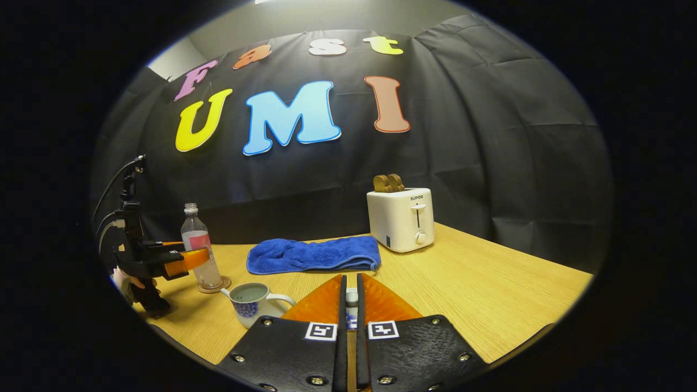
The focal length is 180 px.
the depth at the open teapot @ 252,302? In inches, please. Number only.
5.8
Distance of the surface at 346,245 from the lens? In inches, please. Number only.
17.4
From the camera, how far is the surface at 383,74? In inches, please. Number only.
24.8
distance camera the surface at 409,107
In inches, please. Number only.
25.7
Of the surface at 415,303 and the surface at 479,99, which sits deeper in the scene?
surface at 479,99
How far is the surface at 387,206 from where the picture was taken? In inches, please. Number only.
16.8
